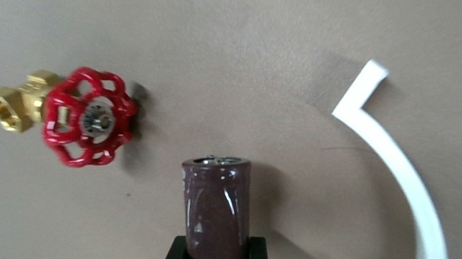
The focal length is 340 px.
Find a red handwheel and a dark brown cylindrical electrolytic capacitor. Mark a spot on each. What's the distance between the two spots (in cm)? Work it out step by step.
Red handwheel: pixel (91, 120), depth ≈ 15.9 cm
Dark brown cylindrical electrolytic capacitor: pixel (216, 182), depth ≈ 13.4 cm
Offset in the image plane ≈ 6.5 cm
Depth offset = 15.9 - 13.4 = 2.5 cm
Distance = √(offset in the image plane² + depth offset²) = √(6.5² + 2.5²) = 7.0 cm
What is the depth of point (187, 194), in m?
0.14
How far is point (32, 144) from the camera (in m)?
0.22
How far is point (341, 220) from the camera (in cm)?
16.0
